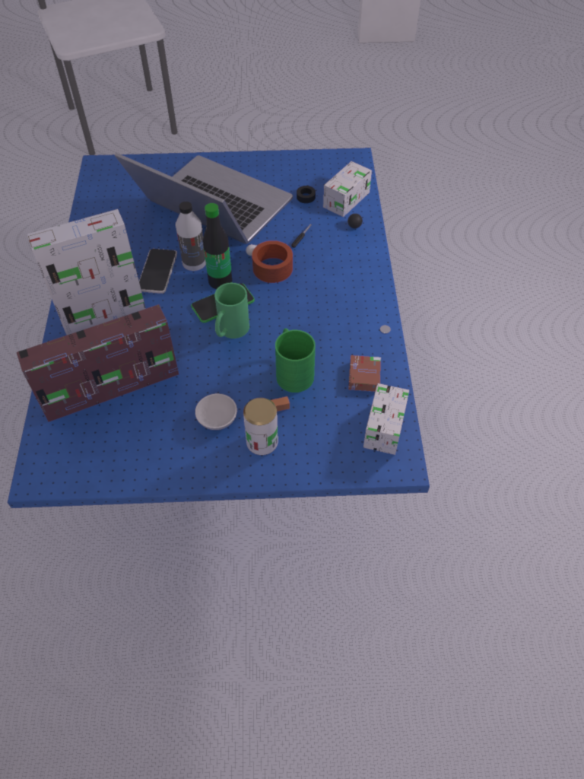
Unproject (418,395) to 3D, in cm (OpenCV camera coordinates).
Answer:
(41.9, 2.1, 231.9)

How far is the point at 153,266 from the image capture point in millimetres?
1773

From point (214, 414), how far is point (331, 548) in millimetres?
694

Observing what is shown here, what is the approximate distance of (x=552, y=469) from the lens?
7.070ft

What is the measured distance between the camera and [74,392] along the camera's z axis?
147.2 centimetres

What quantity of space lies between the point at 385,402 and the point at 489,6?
3330 millimetres

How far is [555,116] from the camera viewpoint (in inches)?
127.71

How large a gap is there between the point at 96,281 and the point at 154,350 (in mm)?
221

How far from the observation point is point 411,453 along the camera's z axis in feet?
4.795

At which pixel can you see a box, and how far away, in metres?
(347,189), 1.846 metres

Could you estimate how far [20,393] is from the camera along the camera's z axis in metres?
2.329

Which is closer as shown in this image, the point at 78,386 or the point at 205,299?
the point at 78,386

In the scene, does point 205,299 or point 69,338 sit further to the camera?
point 205,299

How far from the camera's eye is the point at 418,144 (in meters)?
3.118

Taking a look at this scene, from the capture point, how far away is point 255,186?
1950mm

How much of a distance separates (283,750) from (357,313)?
1.077 m

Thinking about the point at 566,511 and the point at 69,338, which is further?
the point at 566,511

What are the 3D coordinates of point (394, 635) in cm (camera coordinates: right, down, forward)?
(27.2, 65.4, 186.3)
